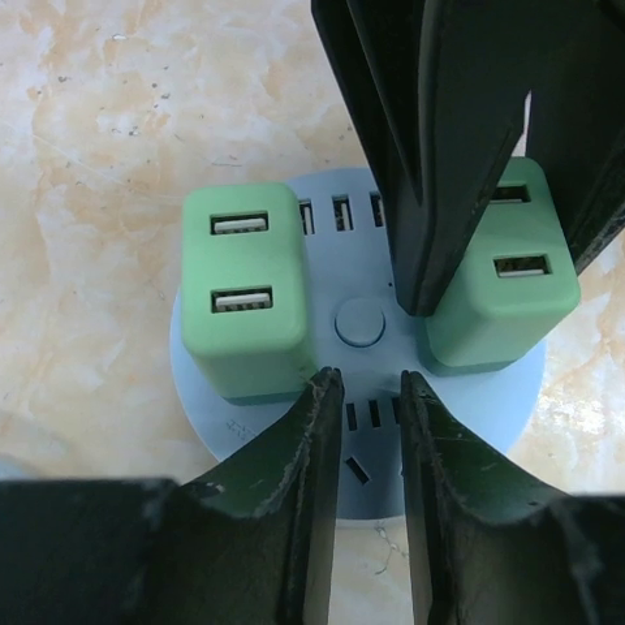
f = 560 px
> Going sideways, which direction moves the gripper toward the green block-shaped plastic plug at pixel (x=512, y=293): right or left?
right
> For avoiding the pale blue round socket at pixel (x=488, y=397), which lateral direction is correct for the gripper?
left
> With respect to the green block-shaped plastic plug at pixel (x=512, y=293), does the pale blue round socket at pixel (x=488, y=397) appear down or up in the frame?
down
